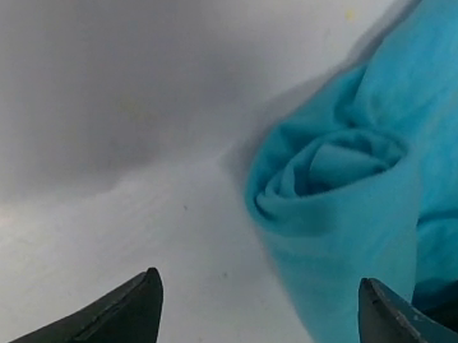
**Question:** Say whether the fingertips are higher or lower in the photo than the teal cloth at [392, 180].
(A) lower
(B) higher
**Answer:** (A) lower

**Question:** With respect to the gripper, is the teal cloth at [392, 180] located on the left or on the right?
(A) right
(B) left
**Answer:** (A) right

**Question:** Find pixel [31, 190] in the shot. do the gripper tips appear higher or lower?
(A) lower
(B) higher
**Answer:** (A) lower

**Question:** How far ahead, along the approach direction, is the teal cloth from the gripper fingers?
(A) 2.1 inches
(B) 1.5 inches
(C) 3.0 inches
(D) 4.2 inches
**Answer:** (A) 2.1 inches

